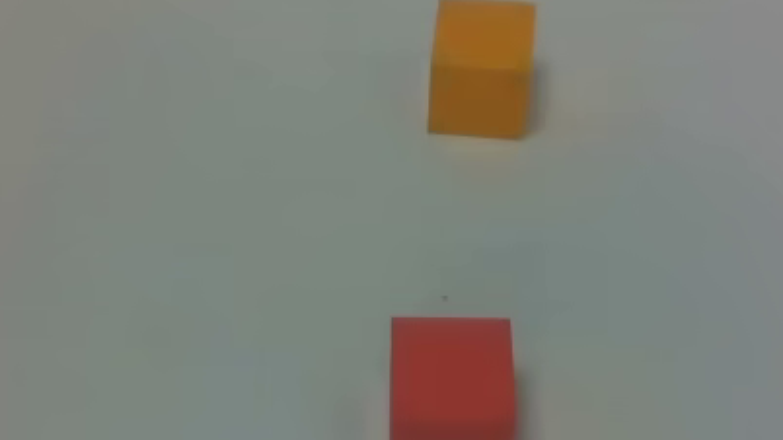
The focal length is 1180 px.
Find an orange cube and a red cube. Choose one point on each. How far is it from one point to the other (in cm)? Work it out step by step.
Orange cube: at (482, 67), depth ≈ 47.5 cm
Red cube: at (448, 396), depth ≈ 37.2 cm
Gap across the image ≈ 12.7 cm
Depth gap = 47.5 − 37.2 = 10.3 cm
Distance = √(gap across the image² + depth gap²) = √(12.7² + 10.3²) = 16.4 cm
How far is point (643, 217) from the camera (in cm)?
48.1
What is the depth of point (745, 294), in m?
0.456
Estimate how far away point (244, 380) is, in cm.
42.4
